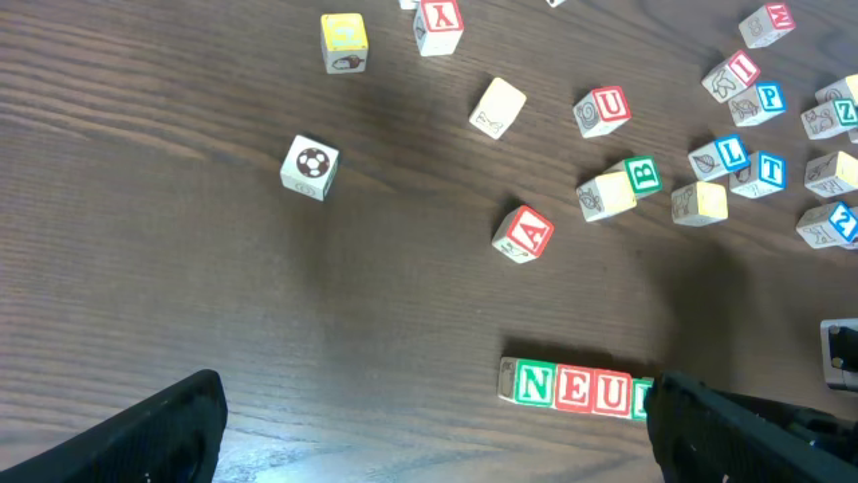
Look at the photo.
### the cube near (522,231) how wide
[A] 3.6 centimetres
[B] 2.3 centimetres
A

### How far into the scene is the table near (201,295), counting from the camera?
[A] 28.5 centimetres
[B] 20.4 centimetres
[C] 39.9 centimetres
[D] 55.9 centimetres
A

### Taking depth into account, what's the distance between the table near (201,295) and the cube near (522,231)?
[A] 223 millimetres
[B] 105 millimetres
A

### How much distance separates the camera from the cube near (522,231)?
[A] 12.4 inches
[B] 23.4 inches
A

